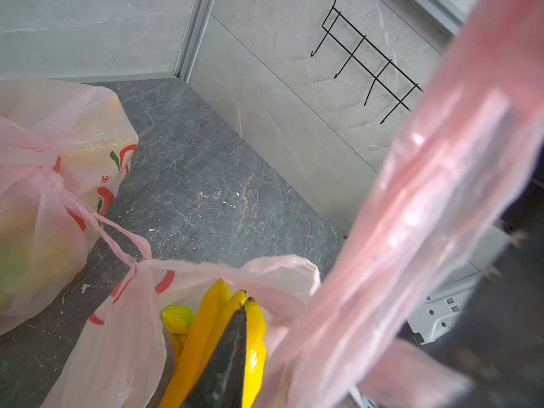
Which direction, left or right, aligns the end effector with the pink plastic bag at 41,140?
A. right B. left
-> B
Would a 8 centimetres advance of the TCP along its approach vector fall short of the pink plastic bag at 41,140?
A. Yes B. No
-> A
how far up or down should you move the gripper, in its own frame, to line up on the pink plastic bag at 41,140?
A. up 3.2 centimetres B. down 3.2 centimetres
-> A
